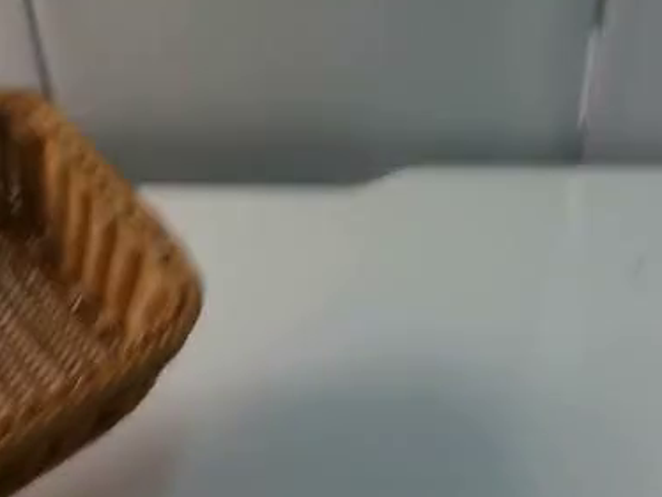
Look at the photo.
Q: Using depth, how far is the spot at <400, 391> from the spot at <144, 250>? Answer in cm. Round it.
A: 21
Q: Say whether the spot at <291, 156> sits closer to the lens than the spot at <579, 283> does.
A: No
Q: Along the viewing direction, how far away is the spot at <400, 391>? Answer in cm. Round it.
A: 63
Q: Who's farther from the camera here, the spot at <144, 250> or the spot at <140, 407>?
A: spot at <140, 407>
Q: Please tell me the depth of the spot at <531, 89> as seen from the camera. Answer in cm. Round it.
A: 80
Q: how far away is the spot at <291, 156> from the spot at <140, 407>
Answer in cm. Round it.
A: 29
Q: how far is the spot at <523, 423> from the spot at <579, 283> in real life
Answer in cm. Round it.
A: 14
